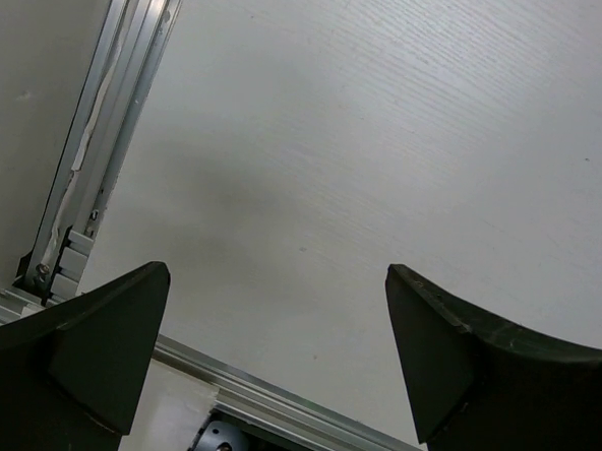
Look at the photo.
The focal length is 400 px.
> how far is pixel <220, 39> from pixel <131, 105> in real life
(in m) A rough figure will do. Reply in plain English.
The distance from pixel <131, 105> to pixel <220, 39> is 0.09 metres.
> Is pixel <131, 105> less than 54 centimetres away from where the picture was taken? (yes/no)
yes
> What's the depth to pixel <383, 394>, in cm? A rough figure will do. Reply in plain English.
In this image, the depth of pixel <383, 394> is roughly 37 centimetres.
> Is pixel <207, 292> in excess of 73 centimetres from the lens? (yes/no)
no
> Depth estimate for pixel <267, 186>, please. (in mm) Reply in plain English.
From where the picture was taken, pixel <267, 186> is about 303 millimetres away.
